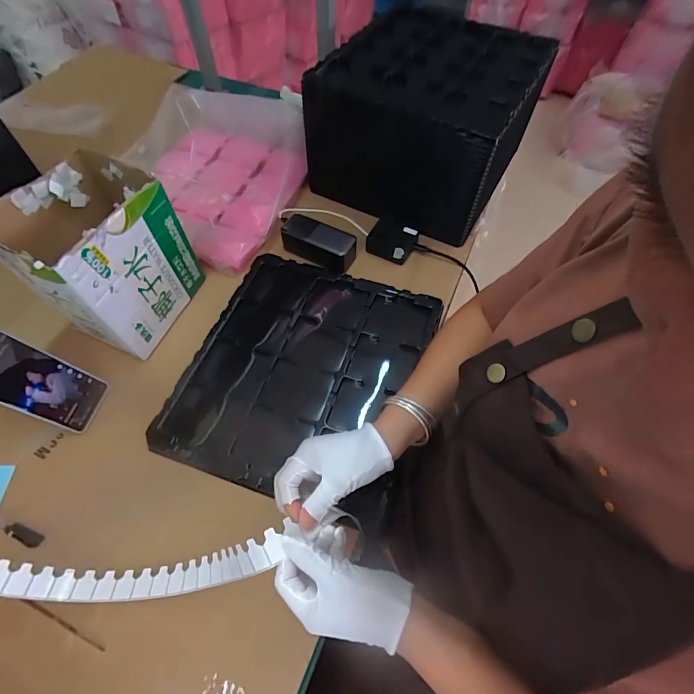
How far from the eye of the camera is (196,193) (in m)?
0.735

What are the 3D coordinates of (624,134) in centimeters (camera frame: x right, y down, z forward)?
(139.4, -106.5, 192.6)

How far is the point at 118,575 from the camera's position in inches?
16.98

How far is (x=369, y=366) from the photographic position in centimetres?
58.5

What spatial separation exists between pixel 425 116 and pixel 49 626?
81.1 cm

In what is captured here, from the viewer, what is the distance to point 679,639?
0.196 metres

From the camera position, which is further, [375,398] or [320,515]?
[375,398]

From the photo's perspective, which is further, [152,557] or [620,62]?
[620,62]

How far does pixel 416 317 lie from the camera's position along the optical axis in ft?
2.043

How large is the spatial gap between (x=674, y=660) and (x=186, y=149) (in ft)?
3.299

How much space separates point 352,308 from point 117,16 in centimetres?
220.7

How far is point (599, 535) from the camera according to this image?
23.9cm

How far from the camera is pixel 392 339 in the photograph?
0.605 m

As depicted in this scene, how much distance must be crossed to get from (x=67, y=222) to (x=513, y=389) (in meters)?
0.620

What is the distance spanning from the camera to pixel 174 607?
0.444 meters

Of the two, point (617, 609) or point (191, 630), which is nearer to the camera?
point (617, 609)

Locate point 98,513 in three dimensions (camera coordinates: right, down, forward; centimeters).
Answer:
(-30.9, 20.6, 47.6)

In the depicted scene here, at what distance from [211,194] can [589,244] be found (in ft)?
2.171

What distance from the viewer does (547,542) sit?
262mm

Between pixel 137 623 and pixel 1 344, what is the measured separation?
36.9 centimetres

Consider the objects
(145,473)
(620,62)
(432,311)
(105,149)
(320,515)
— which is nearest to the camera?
(320,515)

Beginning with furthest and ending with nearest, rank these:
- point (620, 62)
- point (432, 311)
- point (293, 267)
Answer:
point (620, 62) > point (293, 267) > point (432, 311)

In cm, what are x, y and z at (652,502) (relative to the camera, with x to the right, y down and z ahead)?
(17.6, 9.0, 22.1)
